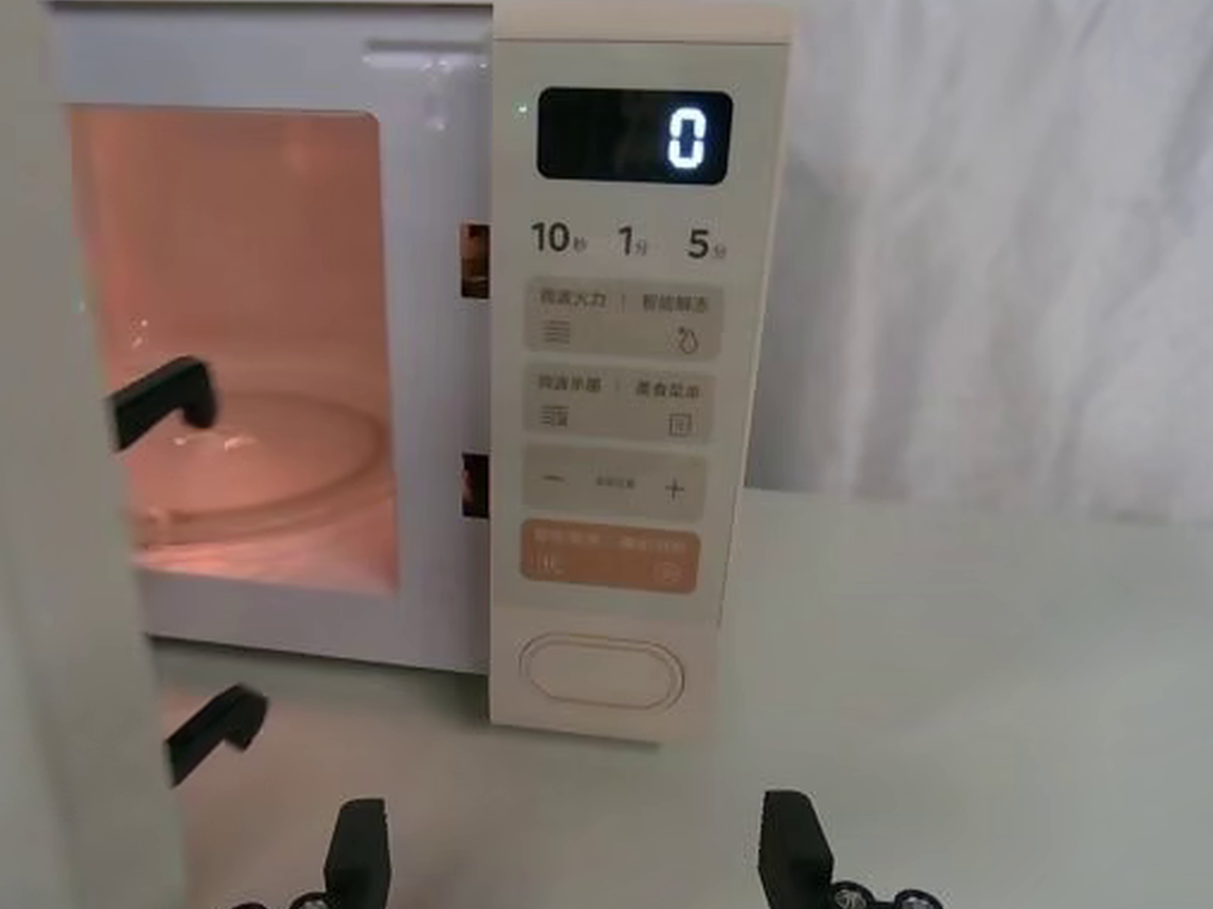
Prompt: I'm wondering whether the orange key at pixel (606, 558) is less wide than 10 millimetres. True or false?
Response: False

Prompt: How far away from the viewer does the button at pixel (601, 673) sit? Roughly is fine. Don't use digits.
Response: Three hundred twenty-nine millimetres

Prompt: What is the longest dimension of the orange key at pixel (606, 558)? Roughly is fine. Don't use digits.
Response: Fifty-seven millimetres

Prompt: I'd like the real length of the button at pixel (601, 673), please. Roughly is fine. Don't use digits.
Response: Fifty-seven millimetres

